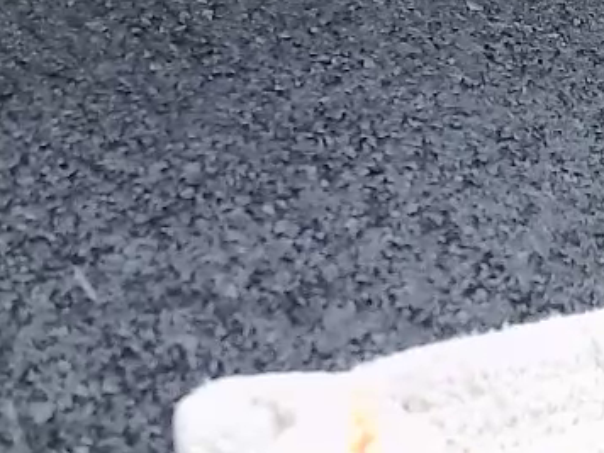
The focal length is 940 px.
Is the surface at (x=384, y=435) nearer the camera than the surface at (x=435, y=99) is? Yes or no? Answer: yes
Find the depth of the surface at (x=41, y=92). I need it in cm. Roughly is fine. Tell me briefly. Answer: 14 centimetres, roughly.
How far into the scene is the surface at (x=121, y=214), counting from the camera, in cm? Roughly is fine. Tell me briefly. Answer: It's roughly 13 centimetres from the lens.
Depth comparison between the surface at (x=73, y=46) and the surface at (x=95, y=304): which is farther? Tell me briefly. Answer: The surface at (x=73, y=46), it's more distant.
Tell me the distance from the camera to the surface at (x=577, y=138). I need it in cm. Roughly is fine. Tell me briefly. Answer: The depth is 14 centimetres.
